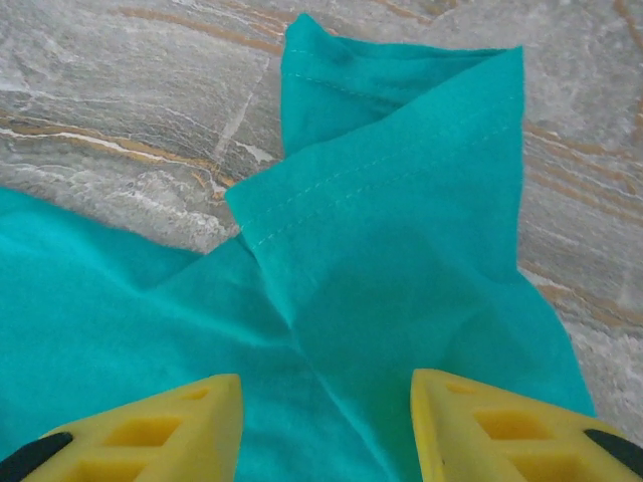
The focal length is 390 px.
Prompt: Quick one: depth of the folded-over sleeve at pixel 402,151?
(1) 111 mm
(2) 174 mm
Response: 1

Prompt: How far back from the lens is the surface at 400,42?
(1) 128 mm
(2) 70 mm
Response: 1

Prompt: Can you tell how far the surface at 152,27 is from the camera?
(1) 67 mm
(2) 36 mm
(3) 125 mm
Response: 3

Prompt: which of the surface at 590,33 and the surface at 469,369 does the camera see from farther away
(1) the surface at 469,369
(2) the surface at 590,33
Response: 2

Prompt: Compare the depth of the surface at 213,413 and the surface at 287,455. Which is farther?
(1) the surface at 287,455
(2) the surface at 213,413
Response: 1

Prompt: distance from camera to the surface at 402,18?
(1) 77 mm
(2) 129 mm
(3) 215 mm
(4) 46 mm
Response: 2

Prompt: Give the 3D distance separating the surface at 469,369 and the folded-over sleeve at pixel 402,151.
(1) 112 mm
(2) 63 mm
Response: 2

